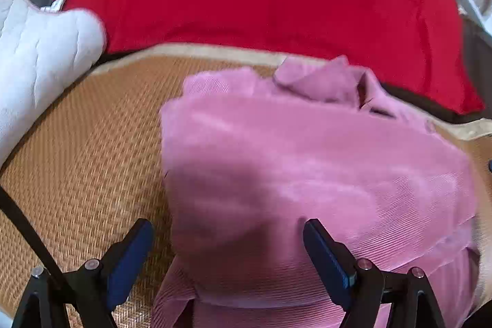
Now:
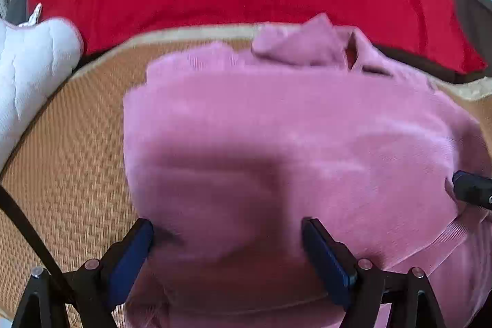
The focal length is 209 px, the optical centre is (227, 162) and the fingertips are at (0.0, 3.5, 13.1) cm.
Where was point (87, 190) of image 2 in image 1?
[101, 187]
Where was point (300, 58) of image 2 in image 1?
[318, 94]
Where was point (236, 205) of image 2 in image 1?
[259, 212]
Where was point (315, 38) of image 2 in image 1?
[333, 77]
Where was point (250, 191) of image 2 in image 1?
[269, 204]
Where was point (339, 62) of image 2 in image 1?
[350, 102]
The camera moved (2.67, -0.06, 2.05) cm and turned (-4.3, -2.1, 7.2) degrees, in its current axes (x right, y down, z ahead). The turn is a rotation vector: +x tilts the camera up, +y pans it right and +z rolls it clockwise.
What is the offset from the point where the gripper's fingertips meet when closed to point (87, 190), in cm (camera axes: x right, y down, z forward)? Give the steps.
In image 1: (101, 187)
Lens distortion: too large to triangulate
Depth by eye ≈ 16.6 cm
Right of the camera ≈ -13.3 cm
Down from the camera ≈ 2.6 cm
From the fingertips = (right, down, depth) − fingertips = (-13.3, 2.6, 16.6) − (0.0, 3.5, 13.1) = (-13.3, -0.9, 3.5) cm
Would the fingertips close on that exact spot? no
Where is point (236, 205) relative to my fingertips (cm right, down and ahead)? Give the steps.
In image 1: (259, 212)
Lens distortion: small
Corrected for the turn = (259, 212) rotated by (4.3, 2.1, -7.2) degrees = (271, 191)
Parallax in x = 271 − 236 = 35 px
Pixels from centre = 271 − 227 = 44 px
Depth = (focal length × move right − pixels from centre × move ahead) ÷ parallax = (209 × 2.67 − 44 × 2.05) ÷ 35 = (558.03 − 90.2) ÷ 35 = 467.83 ÷ 35 = 13.4 cm
Right of the camera = (x − centre x) × depth ÷ focal length = (236 − 227) × 13.4 ÷ 209 = 0.6 cm
Down from the camera = (y − centre y) × depth ÷ focal length = (205 − 162) × 13.4 ÷ 209 = 2.8 cm
From the fingertips = (right, down, depth) − fingertips = (0.6, 2.8, 13.4) − (0.0, 3.5, 13.1) = (0.6, -0.7, 0.3) cm
Would the fingertips close on that exact spot? maybe
